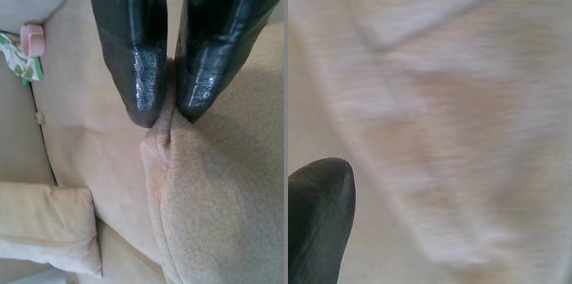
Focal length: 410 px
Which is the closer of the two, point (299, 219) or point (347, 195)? point (299, 219)
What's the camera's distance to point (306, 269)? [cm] 6.7 cm
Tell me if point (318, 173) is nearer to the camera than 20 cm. yes
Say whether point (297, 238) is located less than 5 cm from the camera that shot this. no
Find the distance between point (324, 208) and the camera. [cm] 7.8 cm
